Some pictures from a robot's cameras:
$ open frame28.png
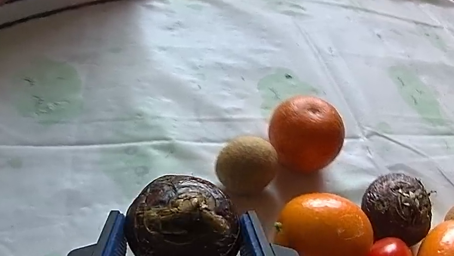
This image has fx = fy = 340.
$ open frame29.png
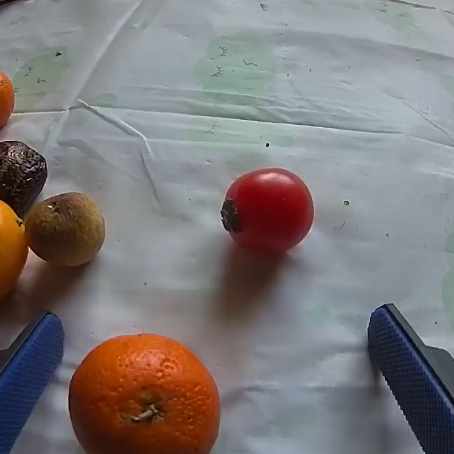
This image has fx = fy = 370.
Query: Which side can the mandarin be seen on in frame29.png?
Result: Left.
